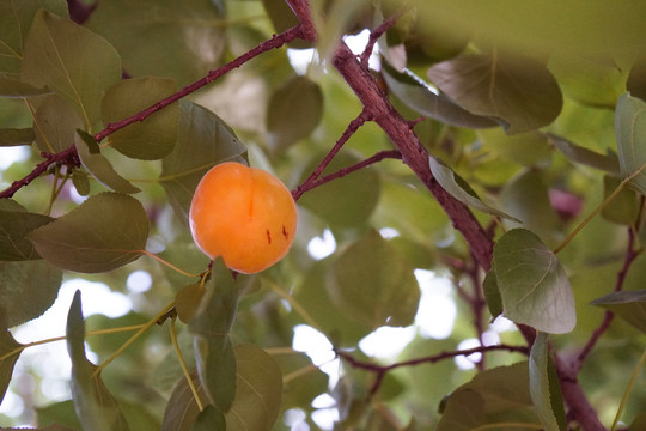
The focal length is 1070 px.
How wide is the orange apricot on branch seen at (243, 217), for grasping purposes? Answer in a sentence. The estimated width of the orange apricot on branch seen at (243, 217) is 4.3 centimetres.
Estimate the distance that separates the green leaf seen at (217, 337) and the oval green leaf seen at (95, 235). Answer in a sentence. Between the green leaf seen at (217, 337) and the oval green leaf seen at (95, 235), the distance is 8.5 centimetres.
